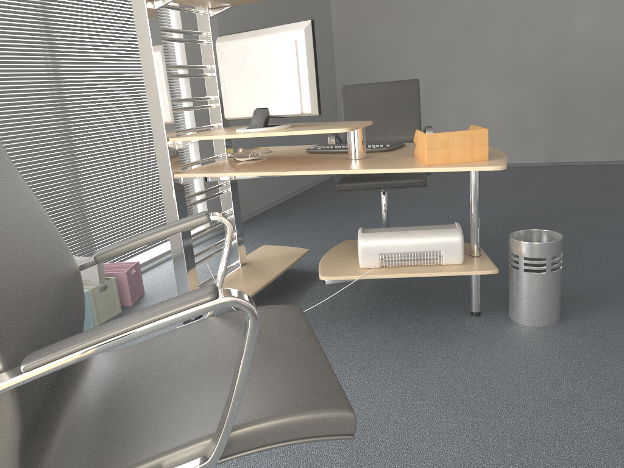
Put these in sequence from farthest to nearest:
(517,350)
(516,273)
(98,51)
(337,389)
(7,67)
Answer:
(98,51) > (7,67) > (516,273) > (517,350) > (337,389)

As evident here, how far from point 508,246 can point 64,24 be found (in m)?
2.88

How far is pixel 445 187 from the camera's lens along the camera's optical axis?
5.30 m

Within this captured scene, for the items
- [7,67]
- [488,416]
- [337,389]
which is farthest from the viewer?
[7,67]

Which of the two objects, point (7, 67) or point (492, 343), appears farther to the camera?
point (7, 67)

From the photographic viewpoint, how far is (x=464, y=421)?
66.4 inches

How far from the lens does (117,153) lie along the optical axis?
133 inches

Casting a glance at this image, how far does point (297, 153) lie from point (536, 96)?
4163mm

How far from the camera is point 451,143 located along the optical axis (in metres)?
1.98

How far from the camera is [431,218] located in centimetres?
418

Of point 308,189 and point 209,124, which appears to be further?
point 308,189

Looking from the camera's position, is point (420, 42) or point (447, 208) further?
point (420, 42)

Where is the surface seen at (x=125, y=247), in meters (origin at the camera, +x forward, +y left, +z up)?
(1.22, 0.42, -0.03)

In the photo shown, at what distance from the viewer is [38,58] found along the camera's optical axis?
2.82 metres

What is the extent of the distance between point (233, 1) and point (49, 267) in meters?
1.84

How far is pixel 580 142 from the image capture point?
5.83 m

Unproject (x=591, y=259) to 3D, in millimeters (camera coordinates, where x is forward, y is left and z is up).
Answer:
(2986, -1544, -143)

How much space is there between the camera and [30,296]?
0.90 meters

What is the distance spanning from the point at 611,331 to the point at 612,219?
183 centimetres

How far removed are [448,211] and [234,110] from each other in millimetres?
2435

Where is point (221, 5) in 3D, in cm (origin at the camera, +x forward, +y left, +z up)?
(256, 43, 108)

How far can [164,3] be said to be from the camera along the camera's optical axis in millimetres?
2245

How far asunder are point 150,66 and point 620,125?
5.17 metres
